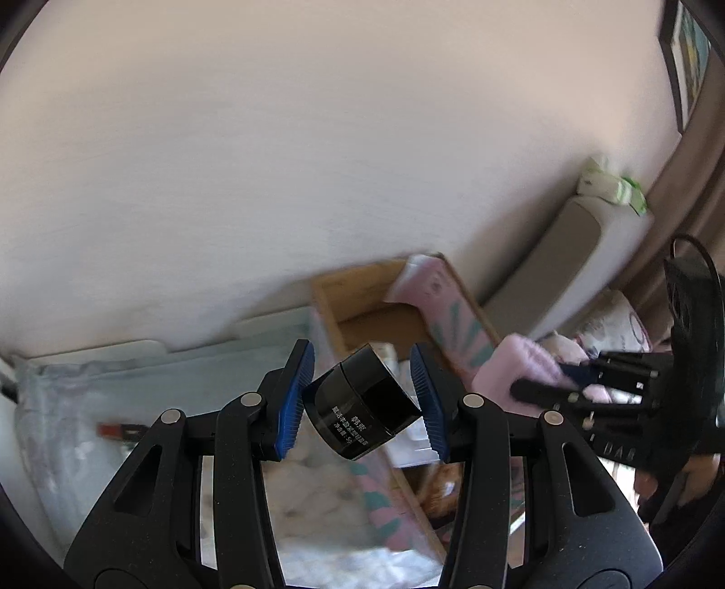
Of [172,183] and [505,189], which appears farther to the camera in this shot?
[505,189]

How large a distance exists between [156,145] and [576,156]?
1.773 feet

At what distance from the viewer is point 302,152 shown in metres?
0.194

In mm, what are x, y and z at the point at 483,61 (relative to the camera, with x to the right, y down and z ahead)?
(107, -198, 173)

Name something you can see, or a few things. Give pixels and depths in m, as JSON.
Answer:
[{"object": "small black jar", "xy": [360, 406], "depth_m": 0.092}, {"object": "open cardboard box", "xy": [358, 299], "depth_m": 0.359}]

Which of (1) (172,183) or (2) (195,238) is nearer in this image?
(1) (172,183)

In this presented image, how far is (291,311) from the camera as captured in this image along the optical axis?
1.099 feet

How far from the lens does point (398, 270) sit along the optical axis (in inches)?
13.87

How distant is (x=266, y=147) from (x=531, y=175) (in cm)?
34.1

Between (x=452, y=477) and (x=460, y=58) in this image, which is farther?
(x=452, y=477)

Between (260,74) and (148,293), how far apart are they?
0.748 feet

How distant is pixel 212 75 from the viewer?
121 millimetres

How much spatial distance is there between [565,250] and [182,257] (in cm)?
51.3

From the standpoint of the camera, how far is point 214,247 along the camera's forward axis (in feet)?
0.738

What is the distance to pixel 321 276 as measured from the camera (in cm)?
30.8

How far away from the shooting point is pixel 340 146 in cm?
20.3

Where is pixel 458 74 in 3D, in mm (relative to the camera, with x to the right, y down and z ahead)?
(82, -178, 180)

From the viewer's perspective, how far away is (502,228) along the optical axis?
391 mm
